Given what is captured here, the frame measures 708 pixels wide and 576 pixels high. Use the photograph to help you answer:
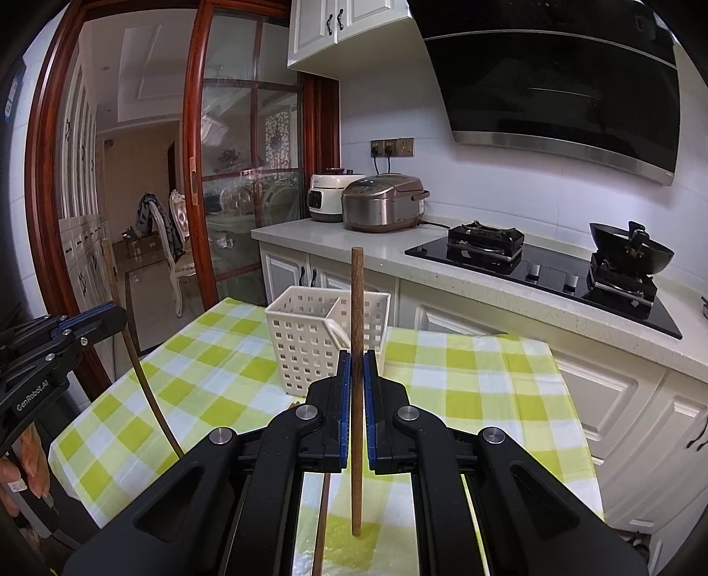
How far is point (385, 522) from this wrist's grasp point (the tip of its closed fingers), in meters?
0.216

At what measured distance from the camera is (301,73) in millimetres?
1169

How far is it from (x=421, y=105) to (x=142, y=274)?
4.272 meters

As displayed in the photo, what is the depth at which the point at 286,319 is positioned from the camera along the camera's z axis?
0.325 metres

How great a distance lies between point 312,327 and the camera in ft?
1.062

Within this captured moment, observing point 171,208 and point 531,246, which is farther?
point 171,208

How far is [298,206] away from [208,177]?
23.73 inches

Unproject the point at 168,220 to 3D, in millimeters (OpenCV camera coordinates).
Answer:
(-1587, -616, 1863)

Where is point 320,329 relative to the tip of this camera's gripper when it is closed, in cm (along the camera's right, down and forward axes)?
(-4.3, 0.6, 19.0)

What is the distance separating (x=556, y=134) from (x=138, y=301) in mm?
3682

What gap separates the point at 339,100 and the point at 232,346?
1.459 m

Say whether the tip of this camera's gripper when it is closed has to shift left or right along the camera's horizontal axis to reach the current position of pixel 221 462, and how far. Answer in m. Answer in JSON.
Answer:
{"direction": "left", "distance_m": 0.035}

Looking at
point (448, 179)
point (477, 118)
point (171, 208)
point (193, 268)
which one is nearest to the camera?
point (477, 118)

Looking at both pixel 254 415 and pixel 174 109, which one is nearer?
pixel 254 415

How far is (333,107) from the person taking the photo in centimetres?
129.5

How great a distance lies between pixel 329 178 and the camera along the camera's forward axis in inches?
44.71

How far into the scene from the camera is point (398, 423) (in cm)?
7.1

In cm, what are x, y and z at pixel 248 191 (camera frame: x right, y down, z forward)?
(-54.8, -51.7, 124.9)

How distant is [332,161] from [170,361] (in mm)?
1348

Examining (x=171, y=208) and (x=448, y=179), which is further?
(x=171, y=208)

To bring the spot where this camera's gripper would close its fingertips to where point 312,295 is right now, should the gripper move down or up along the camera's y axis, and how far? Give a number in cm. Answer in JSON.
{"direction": "up", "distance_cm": 3.3}

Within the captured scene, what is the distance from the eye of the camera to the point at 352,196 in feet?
3.167

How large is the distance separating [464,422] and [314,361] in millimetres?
225

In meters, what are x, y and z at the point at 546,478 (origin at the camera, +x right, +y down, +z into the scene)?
(0.046, 0.045, 0.042)

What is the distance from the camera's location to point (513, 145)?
2.528 ft

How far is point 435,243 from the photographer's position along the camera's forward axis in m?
0.809

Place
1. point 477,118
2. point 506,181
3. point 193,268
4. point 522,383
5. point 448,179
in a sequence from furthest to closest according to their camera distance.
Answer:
point 193,268
point 448,179
point 506,181
point 477,118
point 522,383
